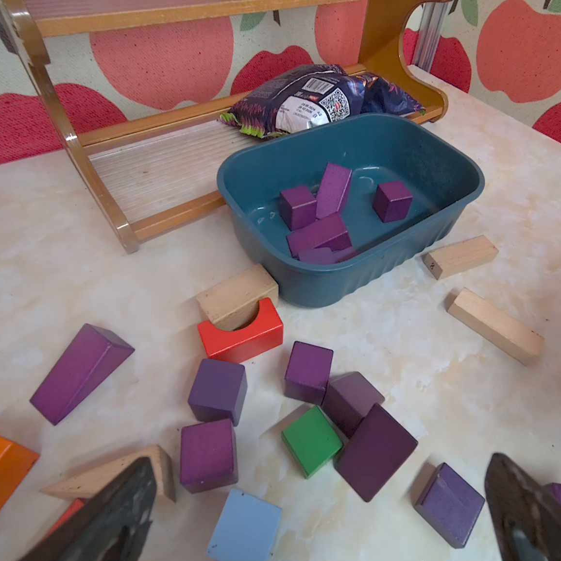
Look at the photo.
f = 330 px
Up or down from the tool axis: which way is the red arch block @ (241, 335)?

Down

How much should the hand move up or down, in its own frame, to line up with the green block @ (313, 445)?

Down by 3.7 in

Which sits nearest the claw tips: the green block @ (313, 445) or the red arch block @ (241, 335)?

The green block

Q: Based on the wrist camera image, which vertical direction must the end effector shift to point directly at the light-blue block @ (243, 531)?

Down

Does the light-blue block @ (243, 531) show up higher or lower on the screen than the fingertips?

Lower

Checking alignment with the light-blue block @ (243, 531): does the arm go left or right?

Left

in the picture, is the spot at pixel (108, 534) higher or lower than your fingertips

Lower

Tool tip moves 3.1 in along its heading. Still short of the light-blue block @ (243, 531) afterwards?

No

